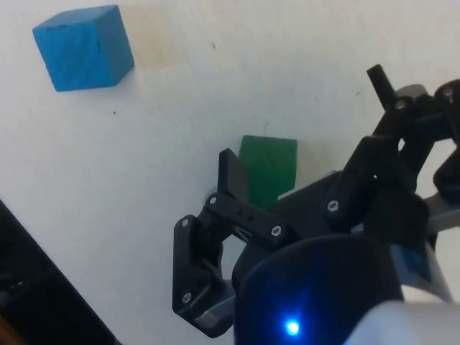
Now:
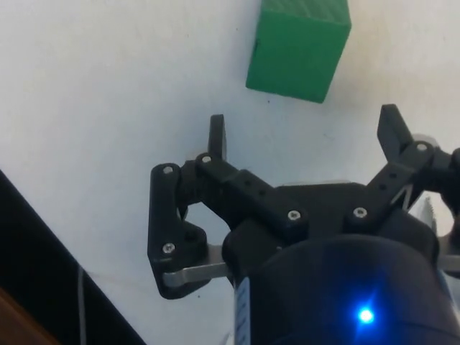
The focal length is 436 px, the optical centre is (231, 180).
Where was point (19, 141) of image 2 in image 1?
[80, 257]
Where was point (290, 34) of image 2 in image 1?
[256, 175]
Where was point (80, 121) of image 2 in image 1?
[125, 238]
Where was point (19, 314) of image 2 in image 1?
out of view
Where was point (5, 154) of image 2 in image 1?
[70, 267]
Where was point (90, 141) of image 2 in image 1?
[132, 253]
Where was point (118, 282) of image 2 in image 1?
out of view
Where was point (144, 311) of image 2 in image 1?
out of view
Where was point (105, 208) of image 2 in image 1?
[146, 303]
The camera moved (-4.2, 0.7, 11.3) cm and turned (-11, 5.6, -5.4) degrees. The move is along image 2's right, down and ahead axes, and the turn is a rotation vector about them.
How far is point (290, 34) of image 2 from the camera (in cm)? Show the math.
In image 1: (256, 175)
Lens distortion: small
With the camera's turn undone = (256, 175) rotated by (11, -5.6, 5.4) degrees = (218, 91)
Parallax in x = 218 - 290 = -72 px
Pixels from centre = 218 - 231 = -13 px
Depth = (focal length × move right - pixels from centre × move ahead) / parallax = (436 × (-4.2) - (-13) × 11.3) / (-72) = (-1831.2 - (-146.9)) / (-72) = -1684.3 / (-72) = 23.4 cm
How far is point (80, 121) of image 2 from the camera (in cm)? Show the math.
In image 1: (125, 238)
Lens distortion: small
With the camera's turn undone = (125, 238) rotated by (11, -5.6, 5.4) degrees = (78, 142)
Parallax in y = 142 - 121 = 21 px
Pixels from centre = 142 - 180 = -38 px
Depth = (focal length × move down - pixels from centre × move ahead) / parallax = (436 × 0.7 - (-38) × 11.3) / 21 = (305.2 - (-429.4)) / 21 = 734.6 / 21 = 35.0 cm
